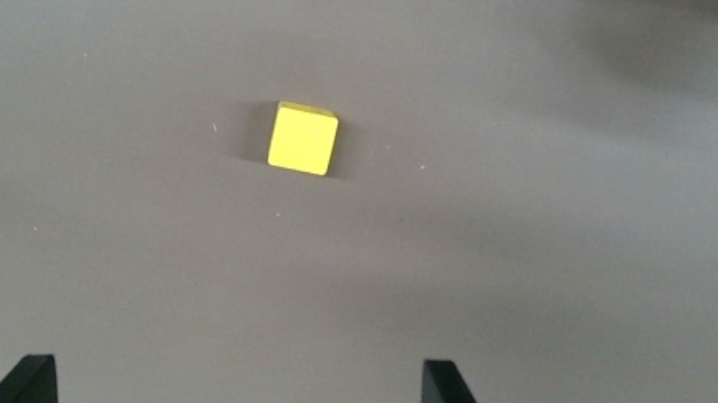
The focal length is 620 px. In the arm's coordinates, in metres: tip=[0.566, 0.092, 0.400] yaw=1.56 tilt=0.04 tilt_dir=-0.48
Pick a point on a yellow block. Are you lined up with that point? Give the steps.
Yellow block: pixel (305, 130)
Spot straight below the gripper: (277, 154)
Error right in the image ~ 0.024 m
Error up in the image ~ 0.019 m
Image right, in the arm's axes = (cos(yaw), sin(yaw)) = (cos(1.56), sin(1.56)) = (0.011, 1.000)
Image up, in the arm's axes = (-sin(yaw), cos(yaw)) = (-1.000, 0.011)
Move = error right * image right + error up * image up = 0.024 * (0.011, 1.000) + 0.019 * (-1.000, 0.011) = (-0.019, 0.024) m
Target = tip + move = (0.566, 0.092) + (-0.019, 0.024) = (0.547, 0.116) m
Distance to move = sqrt((-0.019)**2 + 0.024**2) = 0.031 m
Lined up (within 0.02 m)? 0.031 >= 0.02, so no
